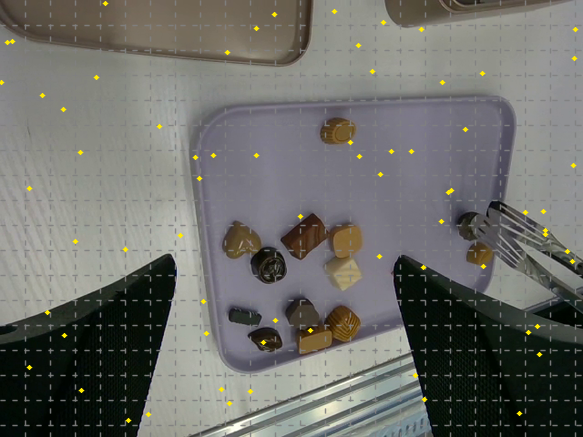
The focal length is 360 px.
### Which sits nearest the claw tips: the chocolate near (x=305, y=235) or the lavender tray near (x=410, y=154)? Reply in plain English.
Pretty sure it's the chocolate.

